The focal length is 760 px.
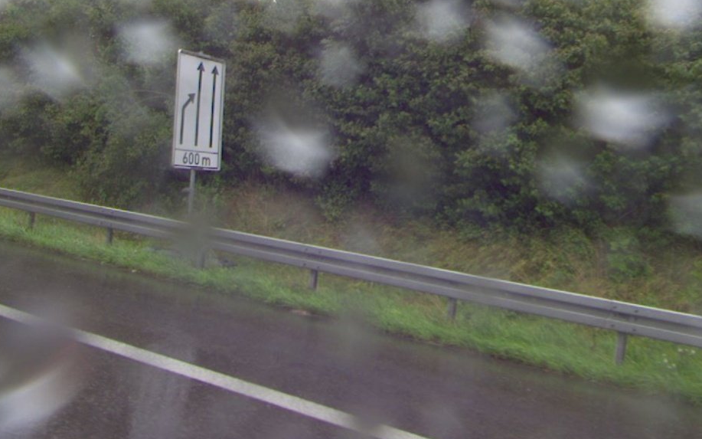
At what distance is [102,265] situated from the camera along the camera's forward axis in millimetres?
11566

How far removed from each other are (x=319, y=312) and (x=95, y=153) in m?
8.66

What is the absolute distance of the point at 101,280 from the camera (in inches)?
463

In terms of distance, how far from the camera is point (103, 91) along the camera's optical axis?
17322 millimetres

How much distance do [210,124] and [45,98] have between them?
6414 mm

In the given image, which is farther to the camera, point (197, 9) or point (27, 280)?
point (197, 9)

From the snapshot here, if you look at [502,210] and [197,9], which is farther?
[197,9]

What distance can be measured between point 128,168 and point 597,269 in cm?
1010

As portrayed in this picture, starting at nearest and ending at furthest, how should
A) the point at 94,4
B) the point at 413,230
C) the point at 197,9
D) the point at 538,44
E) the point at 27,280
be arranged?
the point at 27,280 → the point at 538,44 → the point at 413,230 → the point at 197,9 → the point at 94,4

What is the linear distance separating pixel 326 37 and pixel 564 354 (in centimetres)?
917

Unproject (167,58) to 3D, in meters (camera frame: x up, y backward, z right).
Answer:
(3.52, -16.91, -4.19)

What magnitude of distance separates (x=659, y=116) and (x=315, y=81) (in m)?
6.48

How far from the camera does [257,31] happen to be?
53.3ft

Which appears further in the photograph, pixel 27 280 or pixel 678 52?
pixel 678 52

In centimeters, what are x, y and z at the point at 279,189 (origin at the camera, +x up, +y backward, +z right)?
(62, -1632, -155)

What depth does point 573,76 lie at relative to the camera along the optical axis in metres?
12.1

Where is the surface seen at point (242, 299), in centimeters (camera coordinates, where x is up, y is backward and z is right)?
(-104, -1027, -149)

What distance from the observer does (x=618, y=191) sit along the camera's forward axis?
40.6ft

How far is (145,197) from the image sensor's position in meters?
16.5

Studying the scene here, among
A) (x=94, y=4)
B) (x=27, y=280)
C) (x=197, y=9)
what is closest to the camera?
(x=27, y=280)

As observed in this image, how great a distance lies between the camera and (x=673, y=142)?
460 inches

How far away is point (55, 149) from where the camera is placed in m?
18.7

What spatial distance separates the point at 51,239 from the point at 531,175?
318 inches
